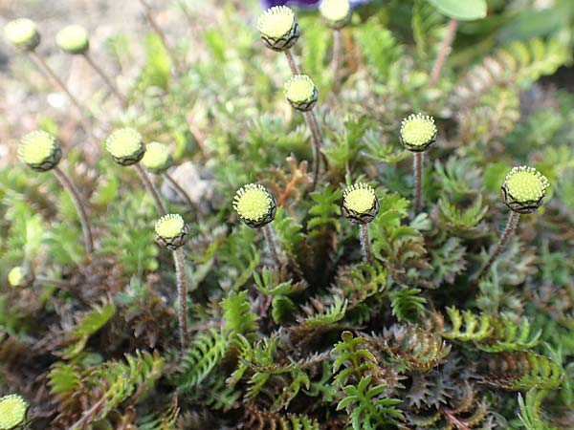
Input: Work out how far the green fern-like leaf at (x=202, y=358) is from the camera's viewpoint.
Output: The range from the camera to the green fern-like leaf at (x=202, y=358) is 6.6 inches.
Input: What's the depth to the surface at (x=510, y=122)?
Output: Seen from the camera, the surface at (x=510, y=122) lies at a depth of 8.0 inches.
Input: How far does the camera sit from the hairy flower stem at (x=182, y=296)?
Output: The range from the camera to the hairy flower stem at (x=182, y=296) is 6.4 inches.
